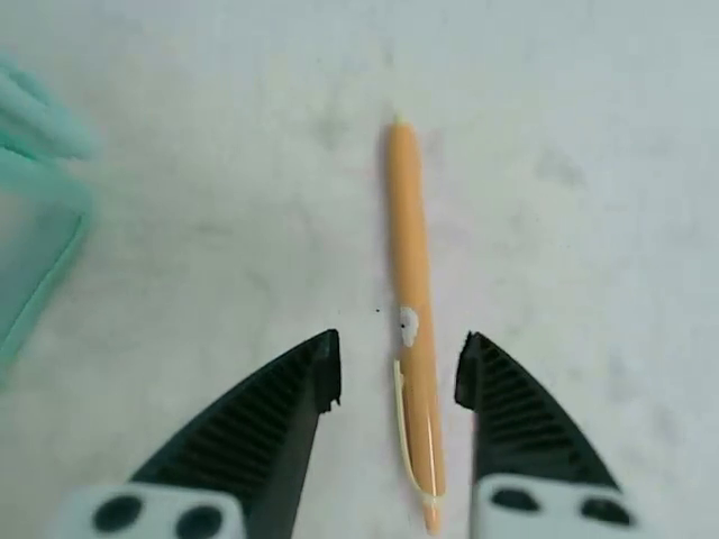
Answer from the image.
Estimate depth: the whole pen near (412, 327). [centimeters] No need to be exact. Roughly 19 cm from the viewpoint.
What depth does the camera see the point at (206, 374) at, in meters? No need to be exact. It's 0.19 m away.
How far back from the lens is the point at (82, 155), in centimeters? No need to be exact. Close to 20 cm.
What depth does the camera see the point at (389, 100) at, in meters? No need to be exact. Roughly 0.20 m from the viewpoint.
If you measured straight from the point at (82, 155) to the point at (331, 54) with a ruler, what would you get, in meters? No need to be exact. Close to 0.10 m.
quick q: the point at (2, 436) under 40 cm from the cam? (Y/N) Y.
